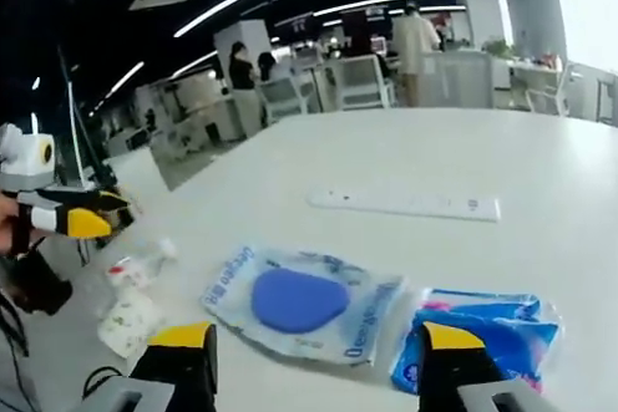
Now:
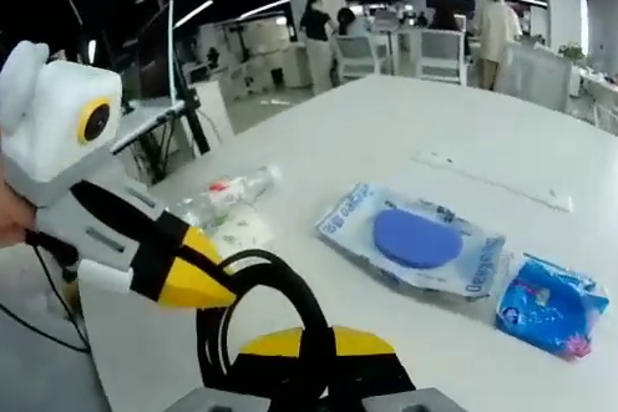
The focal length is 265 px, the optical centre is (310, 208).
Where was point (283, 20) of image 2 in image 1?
[213, 73]
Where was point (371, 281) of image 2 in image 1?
[252, 352]
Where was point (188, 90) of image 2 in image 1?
[105, 167]
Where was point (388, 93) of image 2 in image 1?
[296, 136]
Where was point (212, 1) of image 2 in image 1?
[143, 63]
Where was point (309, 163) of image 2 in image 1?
[207, 229]
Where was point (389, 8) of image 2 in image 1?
[314, 44]
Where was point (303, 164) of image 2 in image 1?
[201, 231]
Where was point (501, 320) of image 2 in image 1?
[399, 381]
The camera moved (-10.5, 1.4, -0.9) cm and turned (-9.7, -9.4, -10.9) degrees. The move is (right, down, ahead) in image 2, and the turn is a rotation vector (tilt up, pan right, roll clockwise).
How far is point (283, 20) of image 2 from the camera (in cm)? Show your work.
Same point in image 1: (213, 73)
Lens distortion: too large to triangulate
Depth: about 431.0 cm
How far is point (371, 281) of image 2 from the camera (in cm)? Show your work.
Same point in image 1: (252, 352)
Lens distortion: too large to triangulate
Depth: about 26.1 cm
